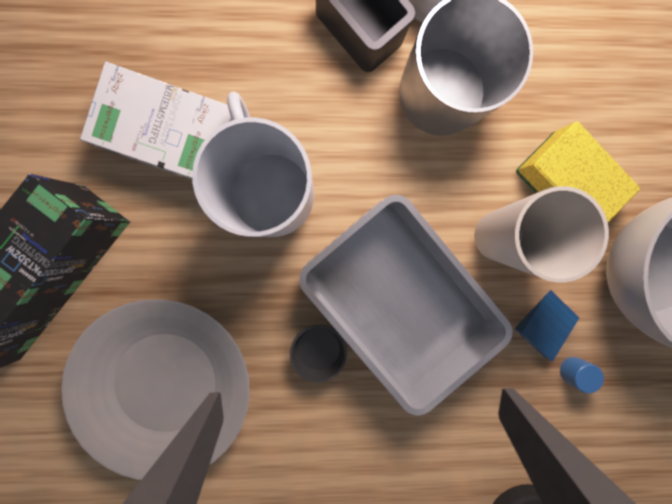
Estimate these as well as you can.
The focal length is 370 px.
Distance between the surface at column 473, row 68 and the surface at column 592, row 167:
15.2 cm
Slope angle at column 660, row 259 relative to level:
0°
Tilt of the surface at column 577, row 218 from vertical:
6°
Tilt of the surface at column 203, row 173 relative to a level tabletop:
90°
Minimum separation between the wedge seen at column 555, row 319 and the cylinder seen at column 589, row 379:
1.9 cm
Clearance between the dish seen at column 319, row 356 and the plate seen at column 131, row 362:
4.3 cm
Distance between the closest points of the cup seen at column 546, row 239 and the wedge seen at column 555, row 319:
5.5 cm
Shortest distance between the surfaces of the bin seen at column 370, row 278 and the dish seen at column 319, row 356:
0.4 cm
